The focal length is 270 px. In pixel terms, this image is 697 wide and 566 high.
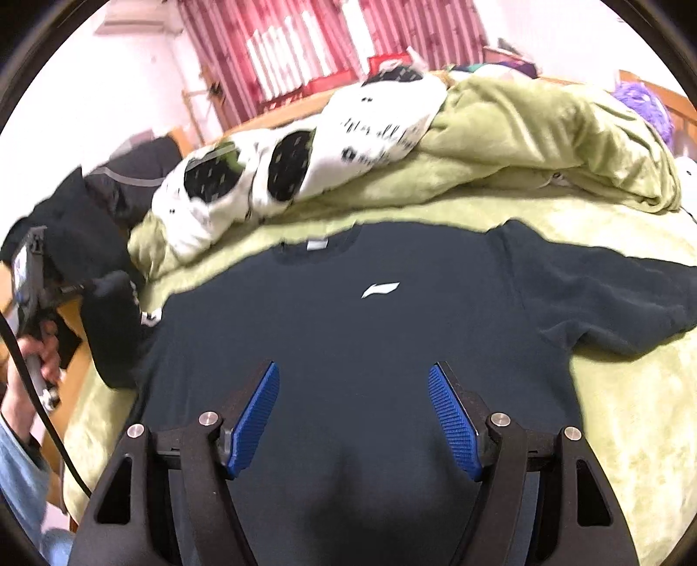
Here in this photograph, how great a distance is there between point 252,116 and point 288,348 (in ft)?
7.535

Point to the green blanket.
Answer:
(610, 435)

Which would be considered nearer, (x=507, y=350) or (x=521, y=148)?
(x=507, y=350)

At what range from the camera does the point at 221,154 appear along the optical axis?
1.610 ft

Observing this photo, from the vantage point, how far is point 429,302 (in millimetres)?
304

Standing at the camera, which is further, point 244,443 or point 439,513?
point 439,513

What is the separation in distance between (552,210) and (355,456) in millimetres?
505

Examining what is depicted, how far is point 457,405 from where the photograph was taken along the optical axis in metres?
0.080

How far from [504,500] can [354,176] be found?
52.1cm

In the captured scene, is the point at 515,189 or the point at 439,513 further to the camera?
the point at 515,189

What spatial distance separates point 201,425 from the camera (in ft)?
0.213

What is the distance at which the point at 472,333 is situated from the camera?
25.6cm

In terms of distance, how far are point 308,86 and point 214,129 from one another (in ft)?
3.238

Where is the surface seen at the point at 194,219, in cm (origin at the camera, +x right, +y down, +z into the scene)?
(-38.1, -18.6, 54.0)

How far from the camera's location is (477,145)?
0.384m

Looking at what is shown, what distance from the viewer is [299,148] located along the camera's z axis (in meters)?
0.471

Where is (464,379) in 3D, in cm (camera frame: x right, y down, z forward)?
(10.1, 7.5, 22.5)

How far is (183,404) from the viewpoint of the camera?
281 mm
